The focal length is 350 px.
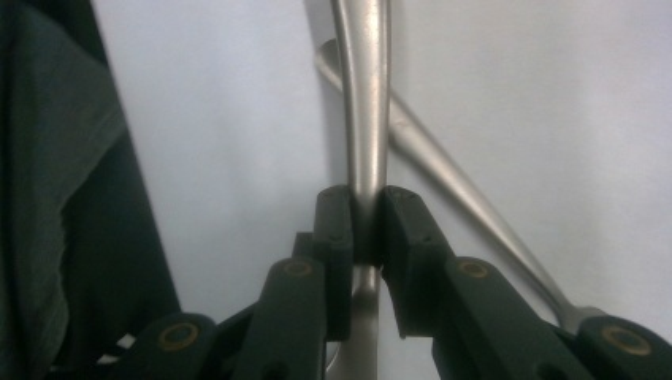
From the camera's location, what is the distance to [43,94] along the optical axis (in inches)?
5.76

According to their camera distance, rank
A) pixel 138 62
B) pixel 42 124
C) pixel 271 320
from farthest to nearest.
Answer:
pixel 42 124, pixel 138 62, pixel 271 320

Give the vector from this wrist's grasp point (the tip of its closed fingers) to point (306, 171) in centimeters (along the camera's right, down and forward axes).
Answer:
(-1.9, -1.5, 0.7)

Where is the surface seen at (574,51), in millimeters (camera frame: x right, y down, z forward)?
(88, -51, 125)

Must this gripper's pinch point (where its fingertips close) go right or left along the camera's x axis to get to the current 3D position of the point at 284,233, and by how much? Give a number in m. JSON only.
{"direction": "left", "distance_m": 0.026}

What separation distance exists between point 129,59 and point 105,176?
57 mm

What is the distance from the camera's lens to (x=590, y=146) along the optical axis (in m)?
0.13

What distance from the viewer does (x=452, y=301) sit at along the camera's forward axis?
0.07 meters

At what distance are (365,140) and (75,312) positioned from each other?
152mm

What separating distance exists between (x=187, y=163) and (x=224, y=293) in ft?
0.15

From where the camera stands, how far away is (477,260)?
0.07 m

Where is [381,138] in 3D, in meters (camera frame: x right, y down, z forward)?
(0.012, -0.014, 0.092)

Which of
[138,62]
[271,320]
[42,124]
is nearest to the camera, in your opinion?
[271,320]

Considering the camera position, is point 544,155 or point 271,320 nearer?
point 271,320

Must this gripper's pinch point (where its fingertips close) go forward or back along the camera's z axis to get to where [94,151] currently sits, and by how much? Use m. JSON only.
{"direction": "forward", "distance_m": 0.029}

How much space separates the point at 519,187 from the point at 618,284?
0.06m

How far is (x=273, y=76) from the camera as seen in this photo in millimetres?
116

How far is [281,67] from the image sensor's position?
11.6 cm

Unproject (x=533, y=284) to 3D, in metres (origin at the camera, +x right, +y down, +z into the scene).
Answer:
(0.075, 0.035, 0.130)

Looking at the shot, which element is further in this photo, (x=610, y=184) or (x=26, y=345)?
(x=26, y=345)

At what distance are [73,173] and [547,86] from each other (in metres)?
0.19

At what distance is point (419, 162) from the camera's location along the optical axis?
4.78 inches

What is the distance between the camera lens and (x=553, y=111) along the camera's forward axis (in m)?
0.12

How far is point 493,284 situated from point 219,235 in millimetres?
87

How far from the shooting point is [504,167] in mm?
125

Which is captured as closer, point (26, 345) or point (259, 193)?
point (259, 193)

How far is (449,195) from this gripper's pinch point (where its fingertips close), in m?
0.04
